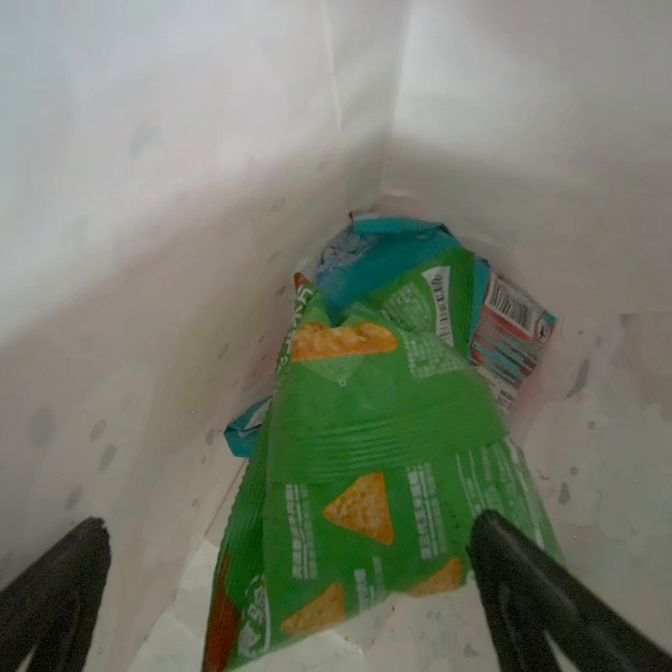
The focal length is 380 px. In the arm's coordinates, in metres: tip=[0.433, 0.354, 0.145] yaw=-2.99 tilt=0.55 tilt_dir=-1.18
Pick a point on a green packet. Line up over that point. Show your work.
Green packet: pixel (378, 453)
Going straight down, the gripper lands at: (292, 507)
Error right in the image ≈ 0.024 m
Error up in the image ≈ 0.014 m
Image right, in the arm's axes = (cos(yaw), sin(yaw)) = (cos(-2.99), sin(-2.99)) = (-0.989, -0.151)
Image up, in the arm's axes = (-sin(yaw), cos(yaw)) = (0.151, -0.989)
Move = error right × image right + error up × image up = 0.024 × (-0.989, -0.151) + 0.014 × (0.151, -0.989) = (-0.022, -0.017) m
New position = tip + move = (0.433, 0.354) + (-0.022, -0.017) = (0.411, 0.337) m
Length of the move = √((-0.022)² + (-0.017)²) = 0.028 m
Lined up to begin with (within 0.02 m)? 0.028 ≥ 0.02, so no
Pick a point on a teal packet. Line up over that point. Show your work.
Teal packet: pixel (372, 250)
Going straight down, the gripper lands at: (292, 507)
Error right in the image ≈ 0.028 m
Error up in the image ≈ 0.082 m
Image right, in the arm's axes = (cos(yaw), sin(yaw)) = (cos(-2.99), sin(-2.99)) = (-0.989, -0.151)
Image up, in the arm's axes = (-sin(yaw), cos(yaw)) = (0.151, -0.989)
Move = error right × image right + error up × image up = 0.028 × (-0.989, -0.151) + 0.082 × (0.151, -0.989) = (-0.015, -0.085) m
New position = tip + move = (0.433, 0.354) + (-0.015, -0.085) = (0.418, 0.269) m
Length of the move = √((-0.015)² + (-0.085)²) = 0.086 m
Lined up to begin with (within 0.02 m)? 0.086 ≥ 0.02, so no
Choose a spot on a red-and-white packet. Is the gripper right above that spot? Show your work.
Red-and-white packet: pixel (505, 343)
Going straight down, the gripper lands at: (292, 507)
Error right in the image ≈ 0.095 m
Error up in the image ≈ 0.044 m
Image right, in the arm's axes = (cos(yaw), sin(yaw)) = (cos(-2.99), sin(-2.99)) = (-0.989, -0.151)
Image up, in the arm's axes = (-sin(yaw), cos(yaw)) = (0.151, -0.989)
Move = error right × image right + error up × image up = 0.095 × (-0.989, -0.151) + 0.044 × (0.151, -0.989) = (-0.087, -0.058) m
New position = tip + move = (0.433, 0.354) + (-0.087, -0.058) = (0.346, 0.296) m
Length of the move = √((-0.087)² + (-0.058)²) = 0.105 m
Lined up (within 0.02 m)? 0.105 ≥ 0.02, so no
